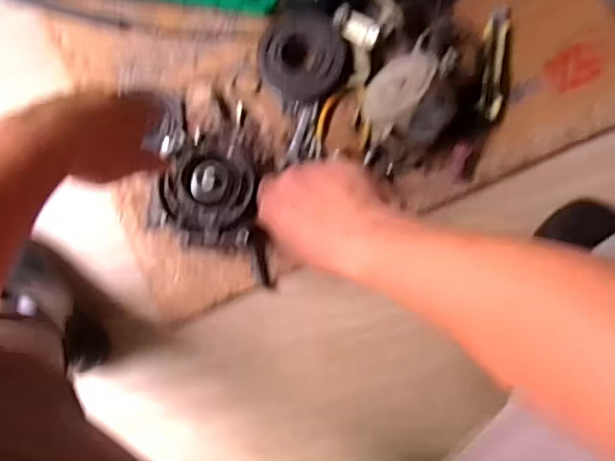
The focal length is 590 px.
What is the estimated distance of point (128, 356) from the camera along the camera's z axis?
2.495ft

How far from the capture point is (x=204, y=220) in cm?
58.9

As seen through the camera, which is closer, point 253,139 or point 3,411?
point 3,411

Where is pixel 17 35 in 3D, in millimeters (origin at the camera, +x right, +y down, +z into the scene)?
(-415, -279, 817)

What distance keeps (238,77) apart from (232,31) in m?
0.065

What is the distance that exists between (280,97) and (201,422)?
17.62 inches

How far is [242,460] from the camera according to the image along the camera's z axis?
785 millimetres

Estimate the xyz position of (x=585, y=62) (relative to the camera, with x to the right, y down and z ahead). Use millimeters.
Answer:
(355, -216, 772)

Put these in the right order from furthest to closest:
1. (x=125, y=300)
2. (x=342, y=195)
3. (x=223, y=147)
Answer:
(x=125, y=300) > (x=223, y=147) > (x=342, y=195)

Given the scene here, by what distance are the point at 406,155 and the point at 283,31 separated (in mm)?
224

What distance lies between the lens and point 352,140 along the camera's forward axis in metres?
0.764

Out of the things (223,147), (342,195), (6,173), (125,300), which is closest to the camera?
(6,173)

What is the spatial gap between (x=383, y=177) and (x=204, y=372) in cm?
34.9

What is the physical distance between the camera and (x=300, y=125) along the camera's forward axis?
773 millimetres

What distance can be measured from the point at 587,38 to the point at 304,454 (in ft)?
2.160

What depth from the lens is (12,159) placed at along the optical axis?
0.323 m

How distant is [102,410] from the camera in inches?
29.83

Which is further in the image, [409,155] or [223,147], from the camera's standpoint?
[409,155]

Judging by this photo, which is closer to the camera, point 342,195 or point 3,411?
point 3,411

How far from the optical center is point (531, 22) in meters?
0.779

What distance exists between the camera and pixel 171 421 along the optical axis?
77.3cm

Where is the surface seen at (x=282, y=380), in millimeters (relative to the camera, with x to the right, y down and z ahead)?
(-35, 202, 783)

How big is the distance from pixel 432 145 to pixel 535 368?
499 millimetres
